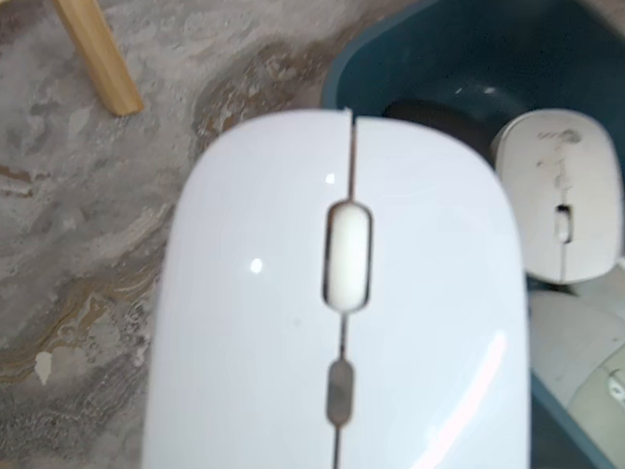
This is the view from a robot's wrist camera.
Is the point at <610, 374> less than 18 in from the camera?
Yes.

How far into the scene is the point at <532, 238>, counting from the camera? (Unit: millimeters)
~236 mm.

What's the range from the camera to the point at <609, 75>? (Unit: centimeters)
~27.6 cm.

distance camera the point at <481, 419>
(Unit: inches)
~2.7 in.

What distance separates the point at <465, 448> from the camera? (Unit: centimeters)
~6.6 cm.

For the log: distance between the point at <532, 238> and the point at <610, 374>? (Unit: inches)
~2.4 in.

